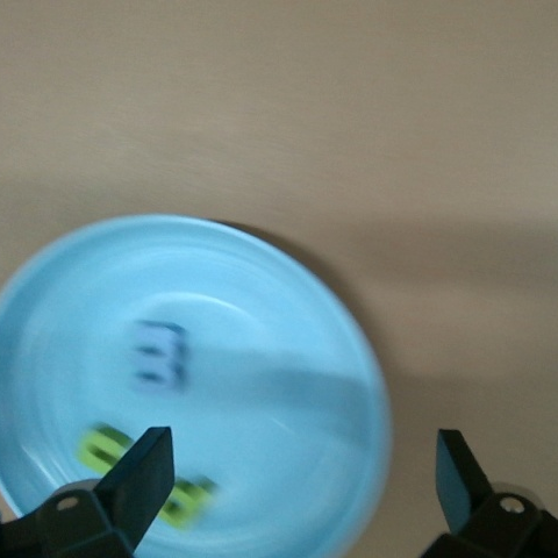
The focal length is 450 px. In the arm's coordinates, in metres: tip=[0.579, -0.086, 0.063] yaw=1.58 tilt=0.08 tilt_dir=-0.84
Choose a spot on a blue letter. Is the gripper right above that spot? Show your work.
Blue letter: pixel (161, 355)
Going straight down, the gripper lands at: (319, 390)
Offset right in the picture ~ -0.081 m
Offset up in the picture ~ 0.019 m
Picture right, in the arm's axes = (cos(yaw), sin(yaw)) = (cos(1.58), sin(1.58)) = (-0.009, 1.000)
Picture up, in the arm's axes = (-sin(yaw), cos(yaw)) = (-1.000, -0.009)
Move = offset right * picture right + offset up * picture up = -0.081 * (-0.009, 1.000) + 0.019 * (-1.000, -0.009) = (-0.018, -0.081) m
Goal = tip + move = (0.579, -0.086) + (-0.018, -0.081) = (0.561, -0.167) m
Length of the move = sqrt((-0.018)**2 + (-0.081)**2) = 0.083 m
Lined up (within 0.02 m)? 0.083 >= 0.02, so no
